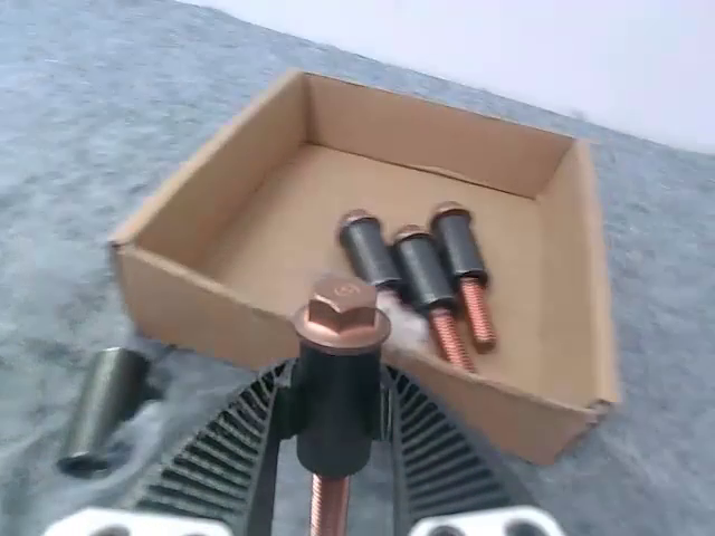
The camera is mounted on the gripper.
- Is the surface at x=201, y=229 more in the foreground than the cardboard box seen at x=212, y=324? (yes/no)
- no
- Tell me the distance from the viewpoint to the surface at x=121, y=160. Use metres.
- ~0.26 metres
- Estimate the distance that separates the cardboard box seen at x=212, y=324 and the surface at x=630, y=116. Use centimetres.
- ~33 centimetres
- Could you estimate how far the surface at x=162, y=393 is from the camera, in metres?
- ~0.17 metres
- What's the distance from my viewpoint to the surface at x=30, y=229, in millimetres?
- ~212 millimetres
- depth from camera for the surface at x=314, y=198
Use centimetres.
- ~25 centimetres
